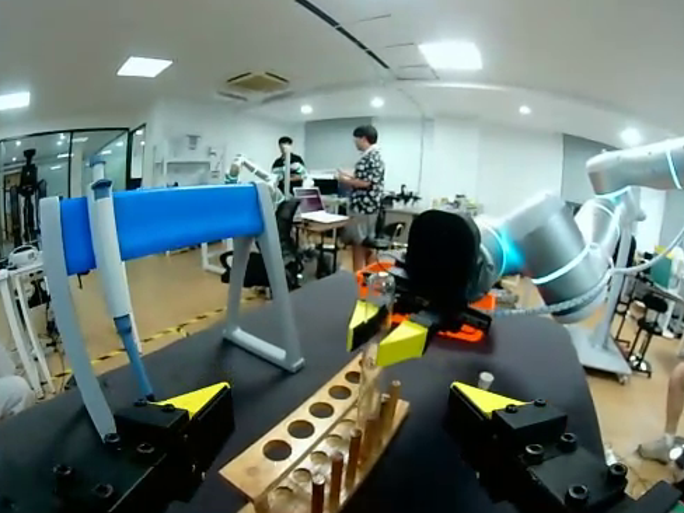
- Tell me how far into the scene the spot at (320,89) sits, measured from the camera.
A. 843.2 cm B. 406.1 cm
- B. 406.1 cm
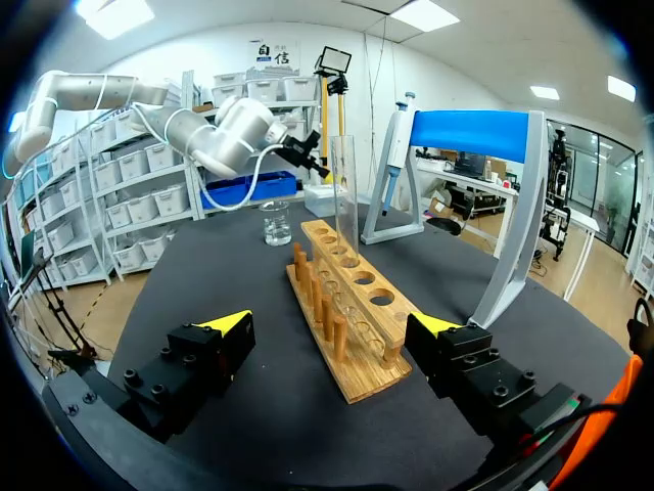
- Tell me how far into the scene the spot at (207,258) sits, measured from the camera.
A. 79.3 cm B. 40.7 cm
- B. 40.7 cm
